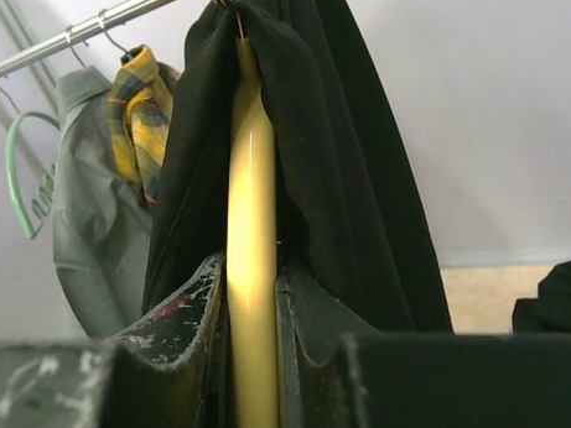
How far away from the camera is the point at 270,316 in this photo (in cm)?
11.0

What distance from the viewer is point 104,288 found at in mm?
472

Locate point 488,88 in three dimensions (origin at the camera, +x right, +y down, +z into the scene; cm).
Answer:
(27.9, -17.3, 66.6)

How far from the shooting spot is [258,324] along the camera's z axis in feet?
0.353

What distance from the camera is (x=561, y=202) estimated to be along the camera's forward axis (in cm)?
71.0

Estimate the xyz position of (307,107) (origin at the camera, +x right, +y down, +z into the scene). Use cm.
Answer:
(0.6, -2.7, 12.3)

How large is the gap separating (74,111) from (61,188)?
0.345ft

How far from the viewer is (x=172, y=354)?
2.92 inches

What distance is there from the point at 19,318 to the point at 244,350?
2.939 ft

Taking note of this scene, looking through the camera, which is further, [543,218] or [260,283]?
[543,218]

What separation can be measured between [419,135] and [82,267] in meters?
0.521

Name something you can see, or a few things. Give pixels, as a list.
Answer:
- hanger (252, 212)

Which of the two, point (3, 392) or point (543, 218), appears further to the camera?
point (543, 218)

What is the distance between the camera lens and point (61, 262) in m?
0.439

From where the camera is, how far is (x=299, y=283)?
0.114 meters

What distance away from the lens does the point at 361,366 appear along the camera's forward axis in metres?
0.035

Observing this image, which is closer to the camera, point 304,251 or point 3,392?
point 3,392

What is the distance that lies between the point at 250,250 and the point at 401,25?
0.639 m
